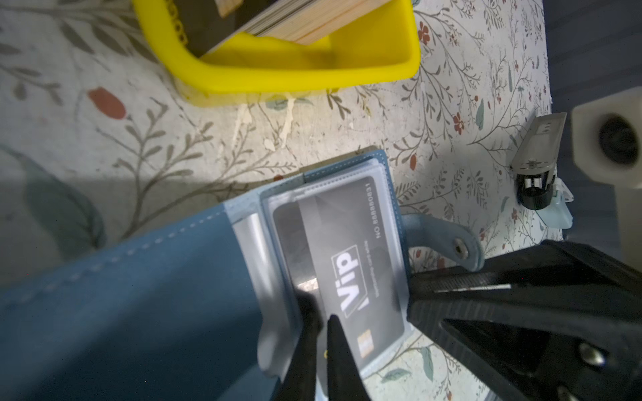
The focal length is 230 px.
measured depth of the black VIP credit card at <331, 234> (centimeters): 9.6
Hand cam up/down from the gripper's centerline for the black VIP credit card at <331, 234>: up
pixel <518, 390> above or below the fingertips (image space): below
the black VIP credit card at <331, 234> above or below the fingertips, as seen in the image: above
